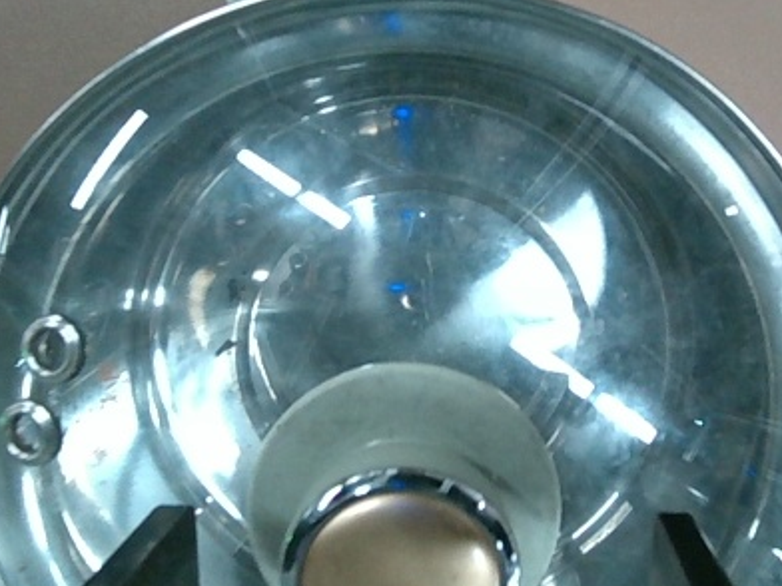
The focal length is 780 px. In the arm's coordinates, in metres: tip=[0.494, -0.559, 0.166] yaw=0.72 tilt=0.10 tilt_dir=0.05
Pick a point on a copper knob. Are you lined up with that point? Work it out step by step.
Copper knob: pixel (403, 567)
Where the gripper would land: (426, 553)
Error right in the picture: about -0.004 m
Error up in the picture: about 0.011 m
Picture right, in the arm's axes = (cos(yaw), sin(yaw)) = (cos(0.72), sin(0.72)) = (0.752, 0.659)
Picture up, in the arm's axes = (-sin(yaw), cos(yaw)) = (-0.659, 0.752)
Move = error right * picture right + error up * picture up = -0.004 * (0.752, 0.659) + 0.011 * (-0.659, 0.752) = (-0.010, 0.006) m
Goal = tip + move = (0.494, -0.559) + (-0.010, 0.006) = (0.484, -0.553) m
Distance to move = sqrt((-0.010)^2 + 0.006^2) = 0.012 m
Lined up (within 0.02 m)? 0.012 < 0.02, so yes
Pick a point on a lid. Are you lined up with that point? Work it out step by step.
Lid: pixel (427, 236)
Where the gripper would land: (426, 553)
Error right in the picture: about 0.003 m
Error up in the picture: about 0.064 m
Picture right, in the arm's axes = (cos(yaw), sin(yaw)) = (cos(0.72), sin(0.72)) = (0.752, 0.659)
Picture up, in the arm's axes = (-sin(yaw), cos(yaw)) = (-0.659, 0.752)
Move = error right * picture right + error up * picture up = 0.003 * (0.752, 0.659) + 0.064 * (-0.659, 0.752) = (-0.040, 0.050) m
Goal = tip + move = (0.494, -0.559) + (-0.040, 0.050) = (0.454, -0.509) m
Distance to move = sqrt((-0.040)^2 + 0.050^2) = 0.064 m
Lined up (within 0.02 m)? 0.064 >= 0.02, so no
